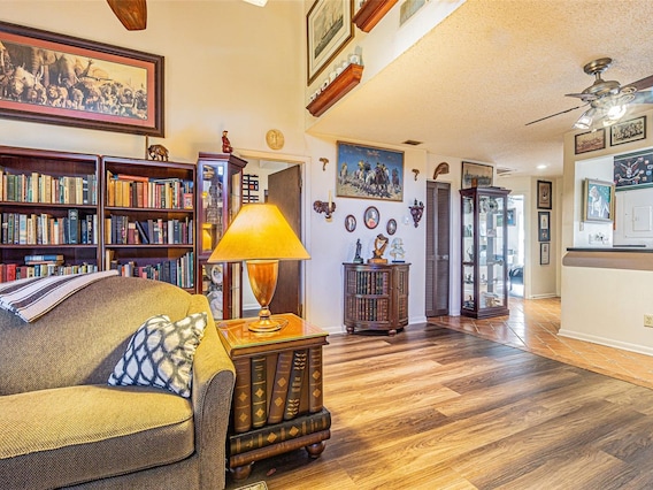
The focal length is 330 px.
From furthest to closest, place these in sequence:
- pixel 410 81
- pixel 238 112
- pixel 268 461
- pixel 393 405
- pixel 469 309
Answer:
pixel 469 309 > pixel 238 112 > pixel 410 81 > pixel 393 405 > pixel 268 461

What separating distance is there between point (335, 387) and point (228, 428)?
1163 millimetres

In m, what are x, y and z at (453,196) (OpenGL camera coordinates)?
(1.94, 0.75, -5.13)

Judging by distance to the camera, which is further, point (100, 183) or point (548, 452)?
point (100, 183)

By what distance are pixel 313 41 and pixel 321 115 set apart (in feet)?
2.89

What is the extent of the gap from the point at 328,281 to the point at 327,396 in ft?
5.98

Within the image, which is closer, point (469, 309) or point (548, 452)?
point (548, 452)

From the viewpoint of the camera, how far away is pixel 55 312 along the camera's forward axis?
1562 millimetres

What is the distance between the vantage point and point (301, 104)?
3.88m

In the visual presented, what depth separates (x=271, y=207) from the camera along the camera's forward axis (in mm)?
1726

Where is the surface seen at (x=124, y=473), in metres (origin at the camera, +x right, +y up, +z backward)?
(-0.73, -0.83, -1.16)

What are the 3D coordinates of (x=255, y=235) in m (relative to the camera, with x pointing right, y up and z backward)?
(-0.35, 0.05, -1.59)

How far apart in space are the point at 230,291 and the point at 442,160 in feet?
12.1

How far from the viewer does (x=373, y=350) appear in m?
3.41

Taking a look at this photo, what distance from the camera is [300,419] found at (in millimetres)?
1642

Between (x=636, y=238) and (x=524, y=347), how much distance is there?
296cm

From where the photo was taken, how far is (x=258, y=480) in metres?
1.51

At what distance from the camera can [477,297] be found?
492cm

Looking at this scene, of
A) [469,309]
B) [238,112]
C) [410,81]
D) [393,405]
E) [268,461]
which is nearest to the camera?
[268,461]

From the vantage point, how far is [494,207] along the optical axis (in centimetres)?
518

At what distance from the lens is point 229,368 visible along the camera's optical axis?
52.2 inches

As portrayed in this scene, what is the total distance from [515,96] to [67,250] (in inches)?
163

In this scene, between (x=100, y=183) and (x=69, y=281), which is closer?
(x=69, y=281)
